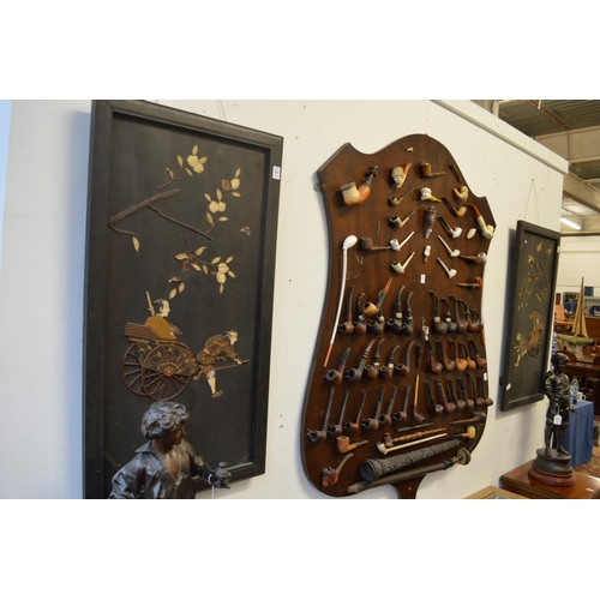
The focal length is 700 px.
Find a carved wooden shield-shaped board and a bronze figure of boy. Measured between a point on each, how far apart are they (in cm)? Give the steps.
Carved wooden shield-shaped board: at (399, 322), depth ≈ 212.3 cm
Bronze figure of boy: at (165, 460), depth ≈ 149.2 cm
Gap in the image plane ≈ 65.0 cm
Depth gap = 212.3 - 149.2 = 63.1 cm
Distance = √(gap in the image plane² + depth gap²) = √(65.0² + 63.1²) = 90.6 cm
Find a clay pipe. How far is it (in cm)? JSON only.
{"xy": [345, 268], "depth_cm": 199.4}
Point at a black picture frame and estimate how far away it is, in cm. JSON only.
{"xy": [180, 276], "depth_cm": 166.3}
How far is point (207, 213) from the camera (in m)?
1.693
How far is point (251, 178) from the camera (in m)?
1.757
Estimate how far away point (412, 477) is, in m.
2.212
